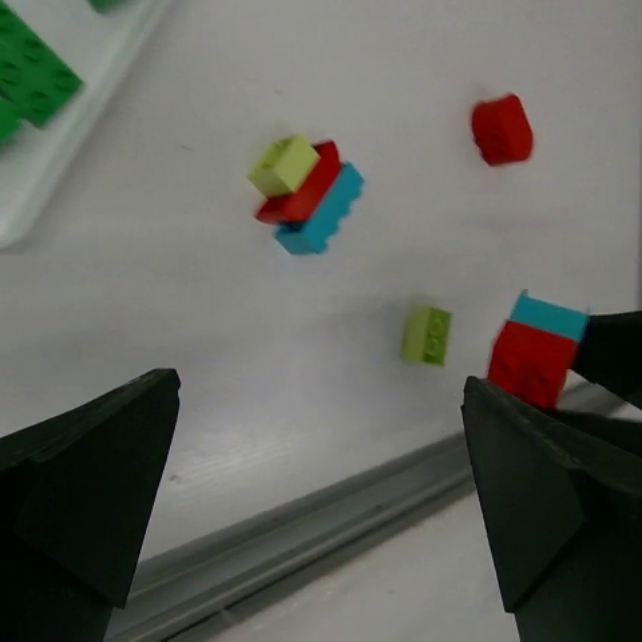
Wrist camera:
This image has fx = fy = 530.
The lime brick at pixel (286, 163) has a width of 4.1 centimetres.
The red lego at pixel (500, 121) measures 4.7 centimetres across.
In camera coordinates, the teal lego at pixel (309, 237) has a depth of 33.0 centimetres.
